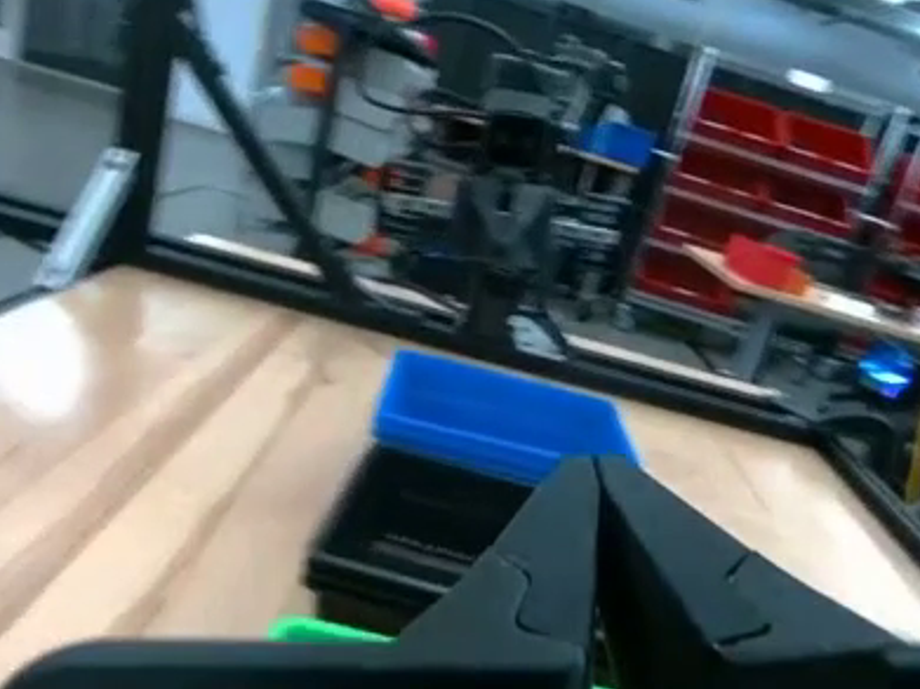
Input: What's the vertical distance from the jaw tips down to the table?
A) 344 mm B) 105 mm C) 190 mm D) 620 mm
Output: C
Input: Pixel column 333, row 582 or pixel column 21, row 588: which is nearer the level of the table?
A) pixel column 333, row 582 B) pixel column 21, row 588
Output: B
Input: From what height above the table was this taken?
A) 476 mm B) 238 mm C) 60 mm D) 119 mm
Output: B
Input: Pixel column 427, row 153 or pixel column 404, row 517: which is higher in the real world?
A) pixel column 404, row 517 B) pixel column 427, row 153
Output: B
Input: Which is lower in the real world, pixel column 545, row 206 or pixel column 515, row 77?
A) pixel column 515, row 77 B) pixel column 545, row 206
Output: B
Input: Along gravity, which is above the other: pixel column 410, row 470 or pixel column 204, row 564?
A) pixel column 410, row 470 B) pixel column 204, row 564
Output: A
